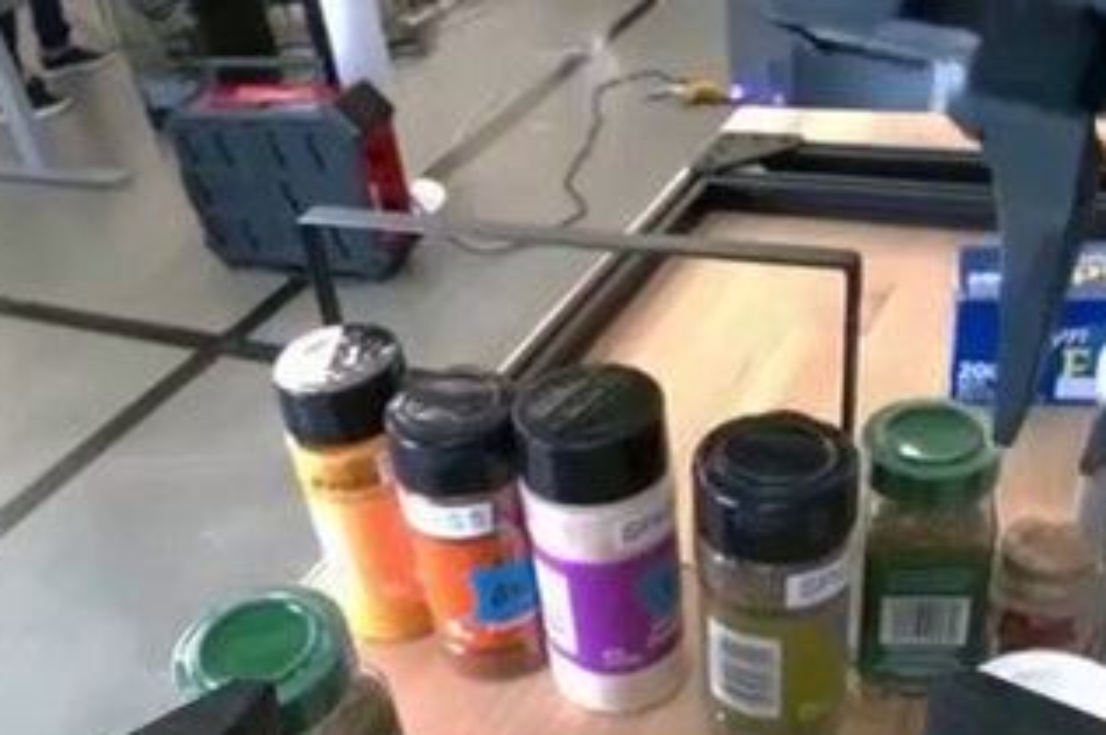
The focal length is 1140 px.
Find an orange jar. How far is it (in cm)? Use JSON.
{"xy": [344, 365], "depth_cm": 36.9}
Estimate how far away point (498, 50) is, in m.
3.832
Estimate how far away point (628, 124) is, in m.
3.159
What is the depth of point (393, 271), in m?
2.644
